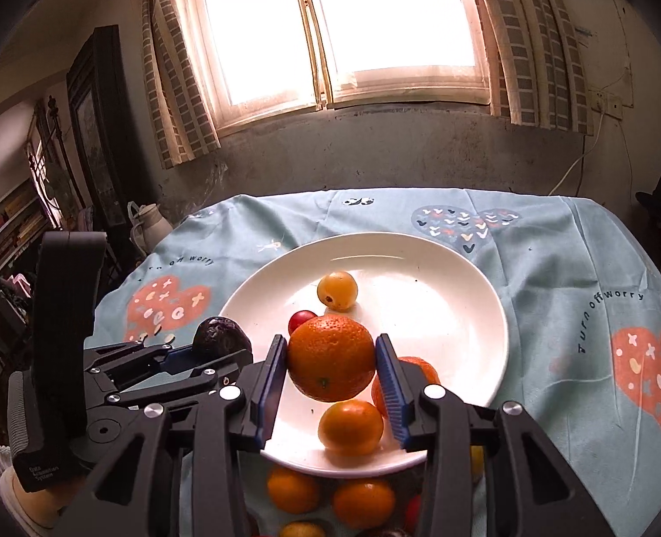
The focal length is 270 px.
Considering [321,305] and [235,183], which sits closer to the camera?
[321,305]

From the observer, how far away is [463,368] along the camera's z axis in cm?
17.6

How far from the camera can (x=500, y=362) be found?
5.93 inches

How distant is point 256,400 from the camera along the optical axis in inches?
3.03

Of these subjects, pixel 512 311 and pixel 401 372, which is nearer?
pixel 401 372

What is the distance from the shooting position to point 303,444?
15.4cm

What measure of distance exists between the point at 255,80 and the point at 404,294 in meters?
1.10

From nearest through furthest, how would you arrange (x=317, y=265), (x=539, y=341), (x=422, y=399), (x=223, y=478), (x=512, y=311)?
1. (x=223, y=478)
2. (x=422, y=399)
3. (x=539, y=341)
4. (x=512, y=311)
5. (x=317, y=265)

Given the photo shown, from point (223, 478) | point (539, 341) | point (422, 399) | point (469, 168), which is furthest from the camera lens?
point (469, 168)

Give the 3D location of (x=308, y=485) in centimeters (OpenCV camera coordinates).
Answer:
(-1.3, 12.9, 12.0)

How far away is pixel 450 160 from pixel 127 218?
5.284 ft

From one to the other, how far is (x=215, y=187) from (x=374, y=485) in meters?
1.11

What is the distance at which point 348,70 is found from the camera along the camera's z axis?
716 millimetres

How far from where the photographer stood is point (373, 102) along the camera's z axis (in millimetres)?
750

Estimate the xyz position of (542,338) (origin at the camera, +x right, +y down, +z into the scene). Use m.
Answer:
(0.181, 0.058, 0.170)

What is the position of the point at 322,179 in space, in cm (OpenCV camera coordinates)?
(-3.3, -34.8, 100.9)

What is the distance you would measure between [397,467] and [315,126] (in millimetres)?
988

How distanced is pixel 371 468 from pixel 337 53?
1021 mm

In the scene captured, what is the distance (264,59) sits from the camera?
818 millimetres

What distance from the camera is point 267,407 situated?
3.13 inches

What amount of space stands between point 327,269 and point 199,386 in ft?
0.69

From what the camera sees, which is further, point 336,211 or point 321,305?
point 336,211

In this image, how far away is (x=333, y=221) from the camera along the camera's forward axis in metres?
0.41
